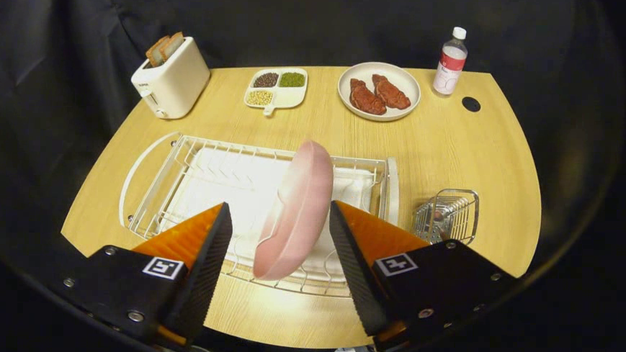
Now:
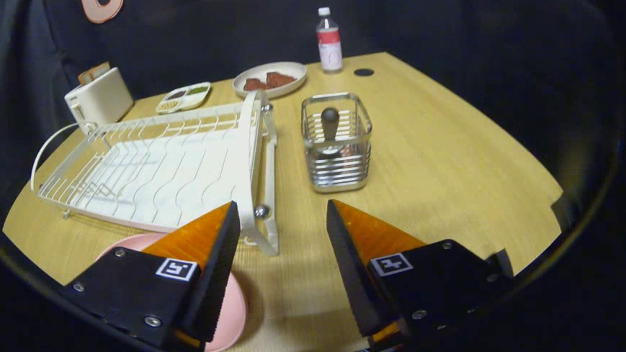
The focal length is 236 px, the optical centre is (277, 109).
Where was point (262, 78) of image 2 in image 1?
[369, 84]
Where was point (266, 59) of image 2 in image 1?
[373, 54]
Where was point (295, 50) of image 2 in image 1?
[406, 49]
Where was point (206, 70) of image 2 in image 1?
[300, 48]
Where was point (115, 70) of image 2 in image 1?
[190, 41]
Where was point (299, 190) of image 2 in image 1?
hidden
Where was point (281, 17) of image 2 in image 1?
[400, 9]
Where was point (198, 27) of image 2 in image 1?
[297, 1]
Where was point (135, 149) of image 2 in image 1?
[228, 163]
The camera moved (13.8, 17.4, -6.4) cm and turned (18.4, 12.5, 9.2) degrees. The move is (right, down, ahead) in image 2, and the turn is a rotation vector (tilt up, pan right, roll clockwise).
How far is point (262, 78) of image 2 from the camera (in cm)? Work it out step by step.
Match in image 1: (369, 84)
Lens distortion: too large to triangulate
Depth by eye ≈ 65.0 cm
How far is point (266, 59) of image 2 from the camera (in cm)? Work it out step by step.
Match in image 1: (373, 54)
Lens distortion: too large to triangulate
Depth by eye ≈ 73.5 cm
